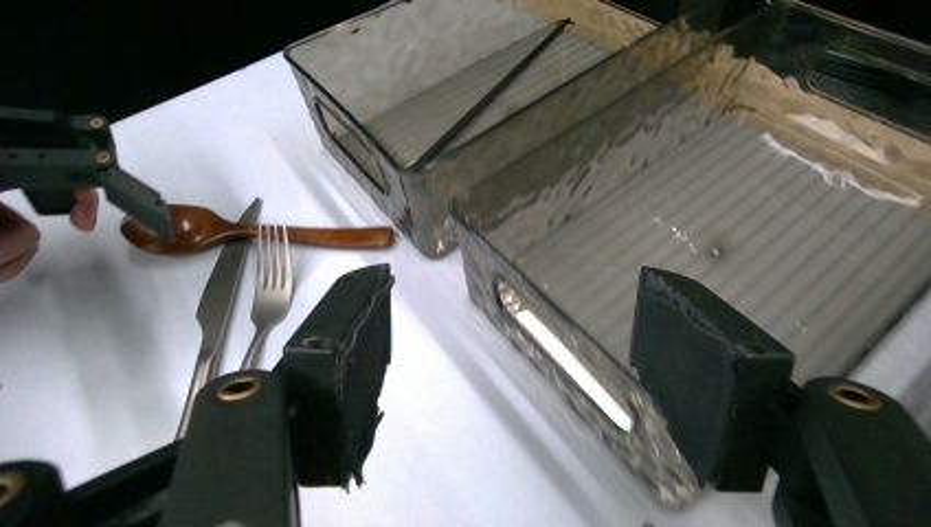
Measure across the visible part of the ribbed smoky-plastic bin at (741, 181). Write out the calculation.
Physical size ≈ 17.7 cm
Edge pixels: (634, 88), (850, 368)
Size in the image = √((850 - 634)² + (368 - 88)²) = 354 px
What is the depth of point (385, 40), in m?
0.349
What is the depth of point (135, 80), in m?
0.546
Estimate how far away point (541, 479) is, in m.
0.216
